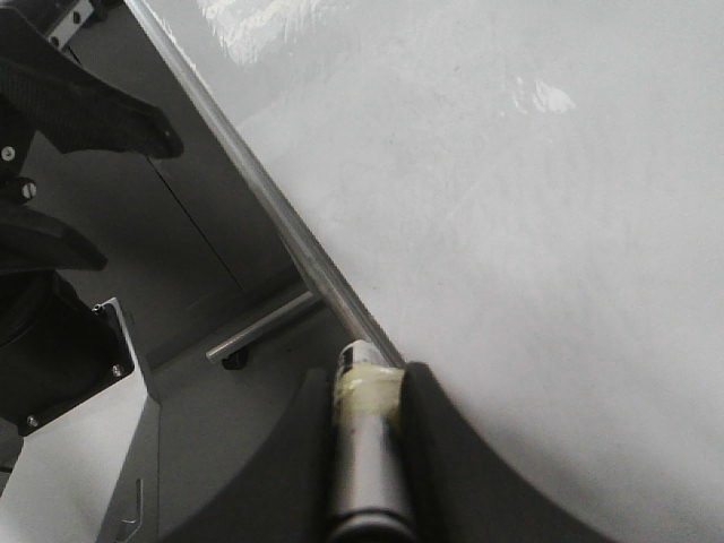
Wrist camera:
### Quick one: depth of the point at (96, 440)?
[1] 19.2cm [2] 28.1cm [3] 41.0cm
[3]

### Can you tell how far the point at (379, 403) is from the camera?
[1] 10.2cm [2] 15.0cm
[1]

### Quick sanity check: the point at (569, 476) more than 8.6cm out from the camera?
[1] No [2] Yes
[2]

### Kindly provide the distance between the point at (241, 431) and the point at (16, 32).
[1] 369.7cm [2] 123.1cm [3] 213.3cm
[2]

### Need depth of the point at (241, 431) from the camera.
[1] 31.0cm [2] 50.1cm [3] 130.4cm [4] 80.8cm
[3]

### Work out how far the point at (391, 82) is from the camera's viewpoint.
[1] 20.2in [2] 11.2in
[2]

